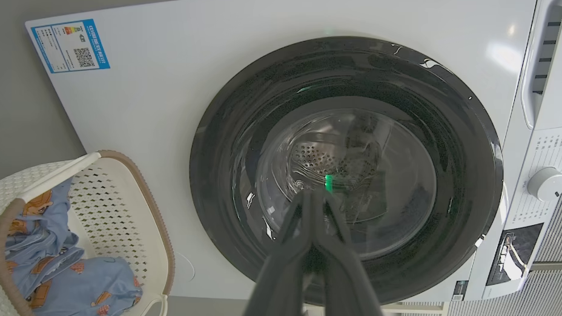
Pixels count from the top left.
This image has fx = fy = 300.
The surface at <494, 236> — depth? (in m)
Somewhere near 0.465 metres.
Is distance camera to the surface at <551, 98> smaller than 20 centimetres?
No
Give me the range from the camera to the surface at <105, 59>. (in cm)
Maybe 42.2 centimetres.
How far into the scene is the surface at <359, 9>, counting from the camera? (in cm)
32.7 centimetres, roughly.
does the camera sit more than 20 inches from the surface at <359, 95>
No
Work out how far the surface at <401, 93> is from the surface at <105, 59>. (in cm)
They're about 39.5 centimetres apart.
